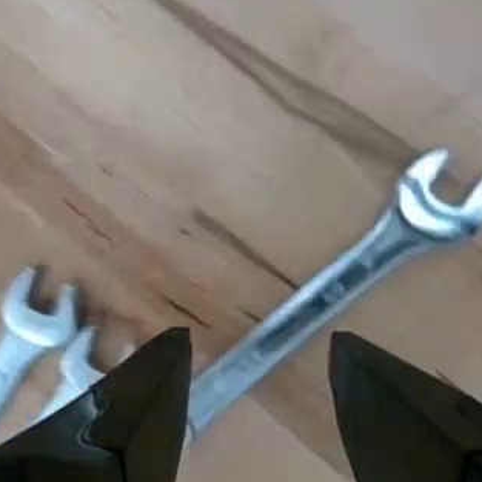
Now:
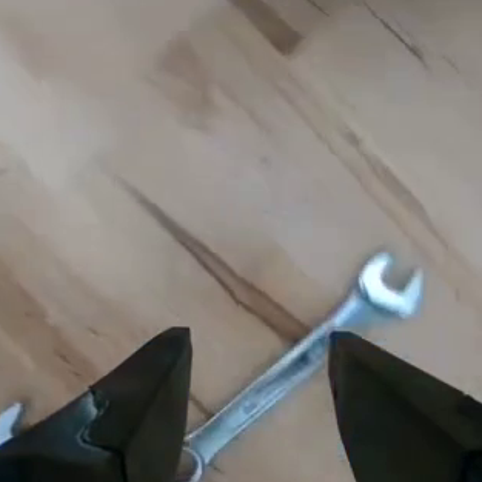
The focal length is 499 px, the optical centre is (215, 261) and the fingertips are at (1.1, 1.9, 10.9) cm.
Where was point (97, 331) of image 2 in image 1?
[109, 170]
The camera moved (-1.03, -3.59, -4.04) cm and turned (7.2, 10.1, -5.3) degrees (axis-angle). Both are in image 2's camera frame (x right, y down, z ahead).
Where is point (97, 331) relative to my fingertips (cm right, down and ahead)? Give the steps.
Match in image 1: (109, 170)
Lens distortion: small
Corrected for the turn = (109, 170) rotated by (-7.2, -10.1, 5.3) degrees = (22, 217)
Parallax in y = 217 - 331 = -114 px
Pixels from centre = 217 - 261 = -44 px
Depth = (focal length * move down - pixels from centre * move ahead) / parallax = (499 * (-3.59) - (-44) * (-4.04)) / (-114) = (-1791.41 - 177.76) / (-114) = -1969.17 / (-114) = 17.3 cm
Right of the camera = (x - centre x) * depth / focal length = (97 - 215) * 17.3 / 499 = -4.1 cm
Down from the camera = (y - centre y) * depth / focal length = (331 - 261) * 17.3 / 499 = 2.4 cm
Offset = (right, down, depth) - fingertips = (-4.1, 2.4, 17.3) - (1.1, 1.9, 10.9) = (-5.2, 0.5, 6.4) cm
Would closing now pinch that exact spot? no
